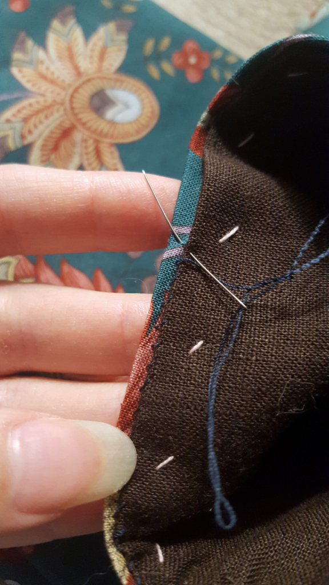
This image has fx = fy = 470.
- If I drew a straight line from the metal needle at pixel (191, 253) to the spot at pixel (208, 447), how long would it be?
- 2.5 centimeters
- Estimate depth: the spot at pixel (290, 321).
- 6.1 centimeters
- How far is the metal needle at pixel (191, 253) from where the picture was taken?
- 6.3 centimeters
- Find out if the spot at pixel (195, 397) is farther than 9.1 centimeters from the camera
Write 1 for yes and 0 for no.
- 0
